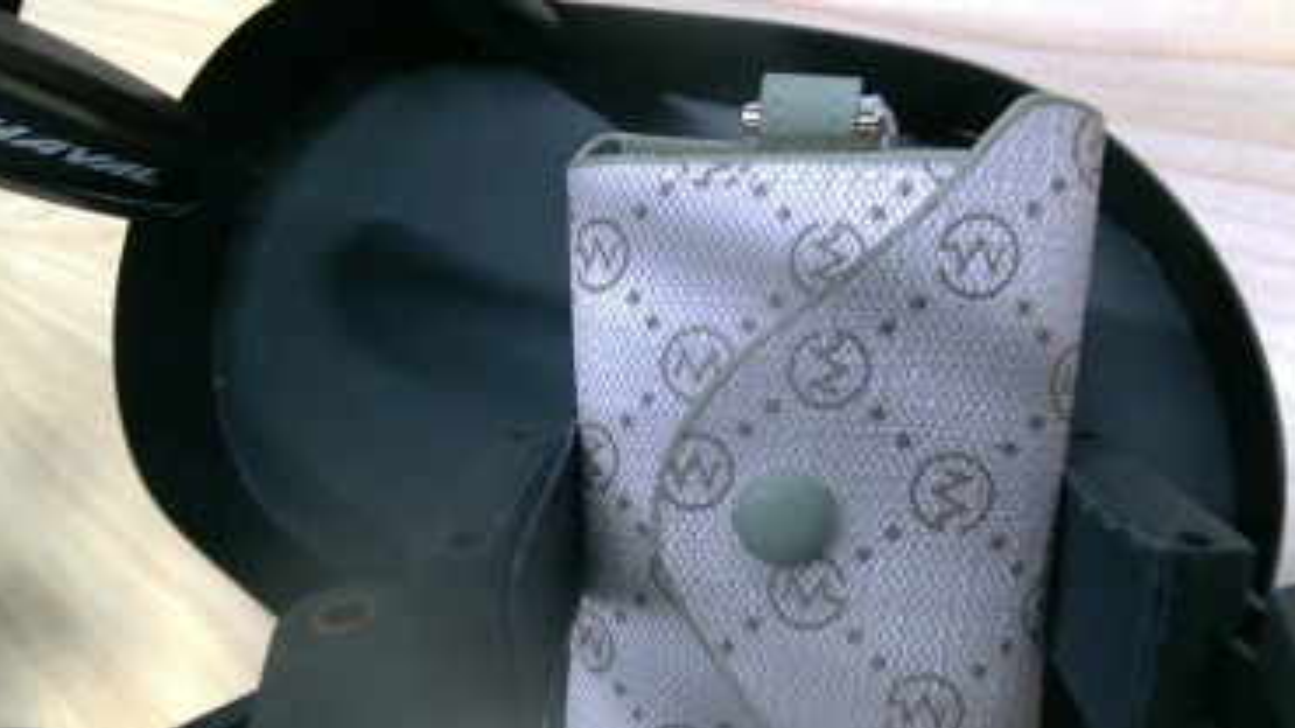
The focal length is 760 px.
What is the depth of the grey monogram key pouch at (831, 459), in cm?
8.1
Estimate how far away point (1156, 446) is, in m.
0.124
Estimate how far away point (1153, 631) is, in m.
0.068
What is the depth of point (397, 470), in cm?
20.6
